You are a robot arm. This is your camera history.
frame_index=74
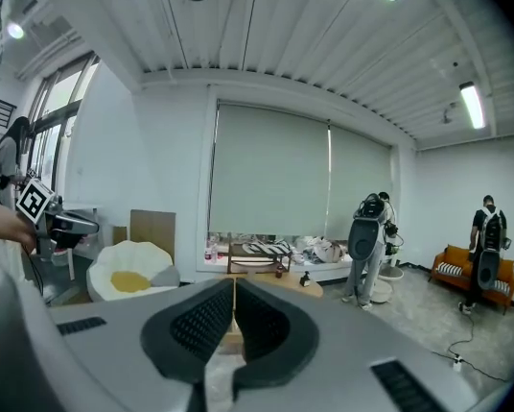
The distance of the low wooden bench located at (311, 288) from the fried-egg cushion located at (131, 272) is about one hundred eighty-three centimetres.
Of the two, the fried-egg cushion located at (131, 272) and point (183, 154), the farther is point (183, 154).
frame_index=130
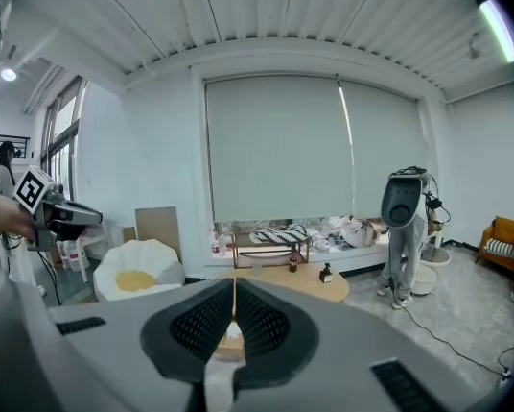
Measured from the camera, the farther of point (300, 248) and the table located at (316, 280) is point (300, 248).
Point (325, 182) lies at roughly one hundred sixty-six centimetres from the camera.
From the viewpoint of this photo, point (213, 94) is one hundred forty-nine centimetres away.
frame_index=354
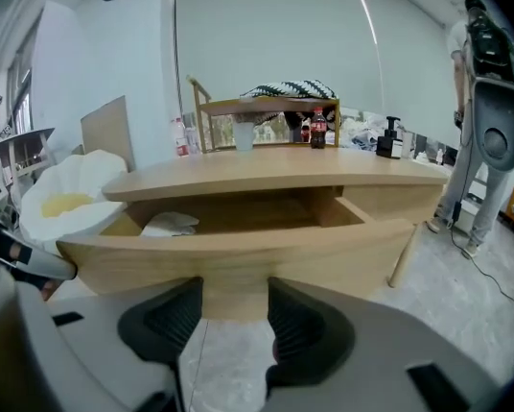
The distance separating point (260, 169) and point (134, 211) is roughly twenty-two centimetres.
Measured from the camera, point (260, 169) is twenty centimetres away.
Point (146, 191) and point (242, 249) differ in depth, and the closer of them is point (242, 249).
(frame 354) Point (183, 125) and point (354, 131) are one hundred forty-nine centimetres apart.
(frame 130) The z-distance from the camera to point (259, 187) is one hundred sixty-five centimetres.
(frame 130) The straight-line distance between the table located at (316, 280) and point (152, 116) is two hundred thirty-eight centimetres.
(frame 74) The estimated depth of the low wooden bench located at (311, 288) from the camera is one hundred twenty-two centimetres.
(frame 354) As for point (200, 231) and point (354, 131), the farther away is point (354, 131).
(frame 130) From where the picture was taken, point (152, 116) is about one hundred thirty-two centimetres away.
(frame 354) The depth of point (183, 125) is eighty-eight centimetres.
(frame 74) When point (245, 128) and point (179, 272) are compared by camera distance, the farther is point (245, 128).
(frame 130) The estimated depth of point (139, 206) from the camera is one hundred forty-four centimetres.
